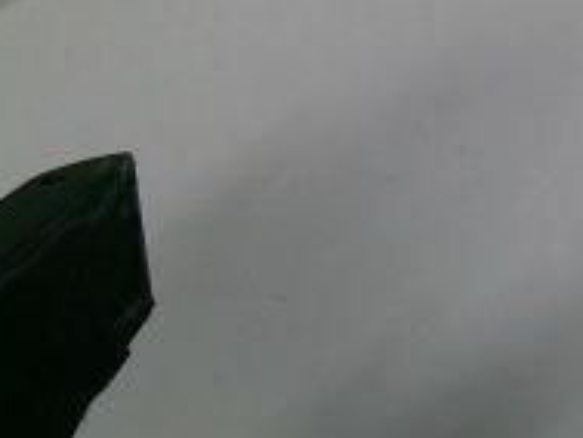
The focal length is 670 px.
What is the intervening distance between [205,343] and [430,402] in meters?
0.048

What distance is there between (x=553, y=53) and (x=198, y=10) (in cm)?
9.1

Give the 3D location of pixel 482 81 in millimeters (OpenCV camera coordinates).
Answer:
(46, -33, 157)

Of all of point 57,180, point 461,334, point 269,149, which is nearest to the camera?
point 57,180

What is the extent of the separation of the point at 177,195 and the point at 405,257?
5.4 centimetres

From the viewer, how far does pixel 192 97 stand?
16.8 centimetres

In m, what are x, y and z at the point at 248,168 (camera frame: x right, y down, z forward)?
(-0.009, -0.012, 0.160)

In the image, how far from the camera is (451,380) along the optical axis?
137 millimetres

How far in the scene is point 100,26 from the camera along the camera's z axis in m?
0.179

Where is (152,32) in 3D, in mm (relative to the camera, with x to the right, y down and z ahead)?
(-34, -48, 176)

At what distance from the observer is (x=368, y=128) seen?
15.8 cm

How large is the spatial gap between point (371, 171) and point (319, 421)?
0.181 ft

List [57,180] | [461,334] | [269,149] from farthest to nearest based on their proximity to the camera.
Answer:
1. [269,149]
2. [461,334]
3. [57,180]

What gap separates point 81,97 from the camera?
0.173m

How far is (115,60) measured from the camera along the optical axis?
17.5 centimetres

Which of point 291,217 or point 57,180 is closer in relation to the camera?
point 57,180

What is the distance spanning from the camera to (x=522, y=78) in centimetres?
15.5

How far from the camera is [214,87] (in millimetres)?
168

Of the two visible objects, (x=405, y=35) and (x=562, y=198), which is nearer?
(x=562, y=198)

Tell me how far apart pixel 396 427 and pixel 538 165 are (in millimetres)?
66

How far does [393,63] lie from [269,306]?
66 millimetres

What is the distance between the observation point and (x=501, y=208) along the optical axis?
0.146m

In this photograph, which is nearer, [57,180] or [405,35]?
[57,180]
